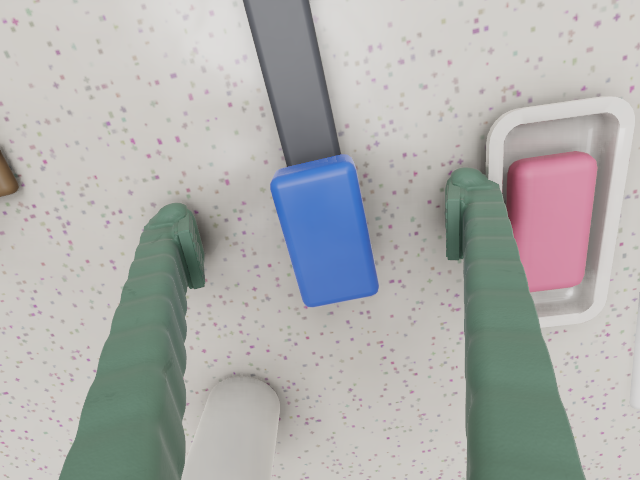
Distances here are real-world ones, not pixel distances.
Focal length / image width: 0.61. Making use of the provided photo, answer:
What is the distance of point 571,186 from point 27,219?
302 millimetres

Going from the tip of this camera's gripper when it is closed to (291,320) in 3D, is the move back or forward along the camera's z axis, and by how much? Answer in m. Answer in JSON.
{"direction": "forward", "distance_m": 0.028}

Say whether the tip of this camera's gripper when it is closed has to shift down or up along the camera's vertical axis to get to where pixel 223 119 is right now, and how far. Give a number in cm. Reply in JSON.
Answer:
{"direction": "up", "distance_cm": 5.2}

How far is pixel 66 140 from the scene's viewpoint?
217mm

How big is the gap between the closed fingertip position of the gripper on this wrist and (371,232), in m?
0.032

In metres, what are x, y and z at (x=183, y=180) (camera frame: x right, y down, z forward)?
(-0.077, -0.034, 0.225)

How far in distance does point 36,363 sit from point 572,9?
15.12 inches

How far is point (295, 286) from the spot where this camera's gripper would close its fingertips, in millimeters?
48

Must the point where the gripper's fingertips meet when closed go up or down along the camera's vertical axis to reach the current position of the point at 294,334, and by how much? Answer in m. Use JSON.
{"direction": "down", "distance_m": 0.076}

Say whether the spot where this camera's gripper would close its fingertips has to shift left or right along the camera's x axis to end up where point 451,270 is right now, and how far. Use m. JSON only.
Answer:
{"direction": "right", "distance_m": 0.081}

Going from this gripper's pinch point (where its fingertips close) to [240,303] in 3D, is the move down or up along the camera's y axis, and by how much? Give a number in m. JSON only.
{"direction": "down", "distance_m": 0.054}

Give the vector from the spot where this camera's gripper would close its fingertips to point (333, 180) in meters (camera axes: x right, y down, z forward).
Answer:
(0.006, -0.013, -0.059)

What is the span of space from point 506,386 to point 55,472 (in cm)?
37.9

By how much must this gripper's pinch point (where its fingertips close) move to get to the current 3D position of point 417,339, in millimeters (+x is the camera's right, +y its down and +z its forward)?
(65, 79, 33)

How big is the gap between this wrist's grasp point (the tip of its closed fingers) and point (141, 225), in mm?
106

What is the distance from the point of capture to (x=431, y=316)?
25.9 cm

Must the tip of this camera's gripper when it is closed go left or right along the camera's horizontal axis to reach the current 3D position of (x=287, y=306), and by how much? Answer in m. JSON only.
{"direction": "left", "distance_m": 0.021}

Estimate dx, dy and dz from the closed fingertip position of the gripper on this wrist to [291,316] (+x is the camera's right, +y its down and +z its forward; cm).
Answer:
(-1.9, 6.3, 2.7)

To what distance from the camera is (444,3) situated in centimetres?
19.1

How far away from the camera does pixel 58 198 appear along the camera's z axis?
23.0 centimetres
